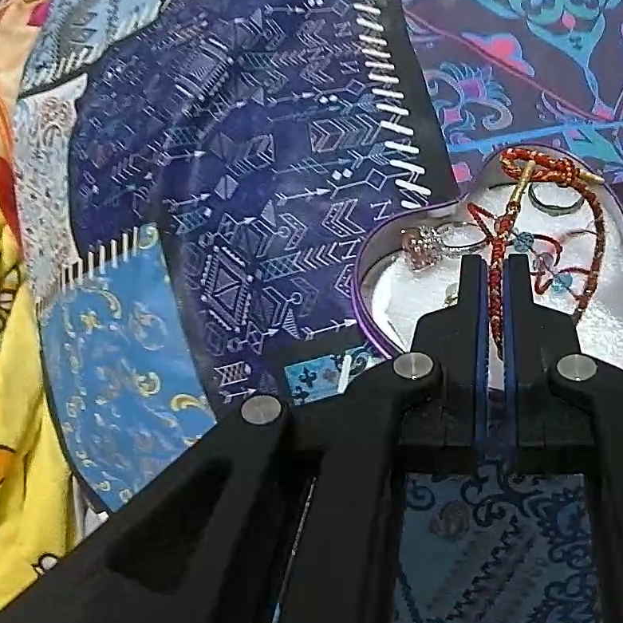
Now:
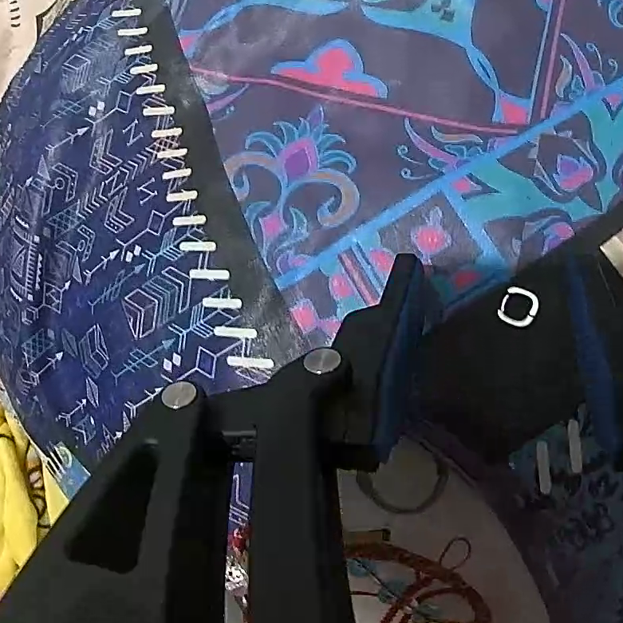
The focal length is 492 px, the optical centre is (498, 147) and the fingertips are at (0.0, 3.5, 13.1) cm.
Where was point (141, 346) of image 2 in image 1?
[316, 157]
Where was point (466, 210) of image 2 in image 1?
[574, 146]
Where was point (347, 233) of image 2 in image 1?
[500, 135]
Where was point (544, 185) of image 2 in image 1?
[618, 150]
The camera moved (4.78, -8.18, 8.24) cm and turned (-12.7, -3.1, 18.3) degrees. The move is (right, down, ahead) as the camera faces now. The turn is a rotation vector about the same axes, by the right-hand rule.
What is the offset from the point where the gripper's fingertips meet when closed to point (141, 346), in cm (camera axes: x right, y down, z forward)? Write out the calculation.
In image 1: (316, 157)
Lens distortion: too large to triangulate
Depth by eye ≈ 11.9 cm
Right of the camera ≈ -11.7 cm
Down from the camera ≈ 6.5 cm
From the fingertips = (right, down, depth) - fingertips = (-11.7, 6.5, 11.9) - (0.0, 3.5, 13.1) = (-11.7, 3.0, -1.2) cm
Would the fingertips close on that exact spot? no
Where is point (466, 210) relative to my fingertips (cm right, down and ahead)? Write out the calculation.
In image 1: (574, 146)
Lens distortion: small
With the camera's turn undone = (574, 146) rotated by (12.7, 3.1, -18.3) degrees = (582, 7)
Shift in y = 7 - 210 = -203 px
Pixels from centre = 7 - 147 = -140 px
Depth = (focal length * move down - pixels from centre * move ahead) / shift = (492 * (-8.18) - (-140) * 8.24) / (-203) = (-4024.56 - (-1153.6)) / (-203) = -2870.96 / (-203) = 14.1 cm
Right of the camera = (x - centre x) * depth / focal length = (466 - 498) * 14.1 / 492 = -0.9 cm
Down from the camera = (y - centre y) * depth / focal length = (210 - 147) * 14.1 / 492 = 1.8 cm
From the fingertips = (right, down, depth) - fingertips = (-0.9, 1.8, 14.1) - (0.0, 3.5, 13.1) = (-0.9, -1.7, 1.0) cm
Would the fingertips close on that exact spot? maybe
